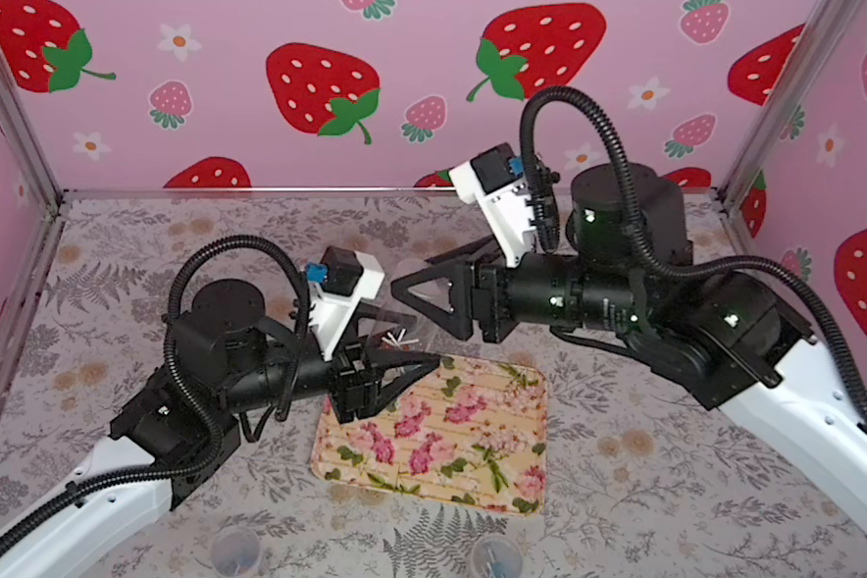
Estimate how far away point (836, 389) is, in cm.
44.4
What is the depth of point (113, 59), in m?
1.081
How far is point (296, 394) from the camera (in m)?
0.615
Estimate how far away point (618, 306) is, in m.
0.517
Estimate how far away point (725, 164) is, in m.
1.247
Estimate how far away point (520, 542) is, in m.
0.866
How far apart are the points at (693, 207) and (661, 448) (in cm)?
48.4
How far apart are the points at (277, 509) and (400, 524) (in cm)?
15.5
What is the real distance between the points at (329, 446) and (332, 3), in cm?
61.0
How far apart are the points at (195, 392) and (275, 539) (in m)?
0.383
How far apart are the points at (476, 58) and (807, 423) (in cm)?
77.0
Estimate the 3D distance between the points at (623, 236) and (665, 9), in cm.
71.3
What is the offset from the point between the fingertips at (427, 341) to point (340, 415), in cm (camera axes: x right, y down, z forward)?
-7.9, 5.9, -5.1
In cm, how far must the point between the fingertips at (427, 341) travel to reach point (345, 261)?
13.0
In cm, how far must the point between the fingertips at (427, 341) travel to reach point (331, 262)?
13.7
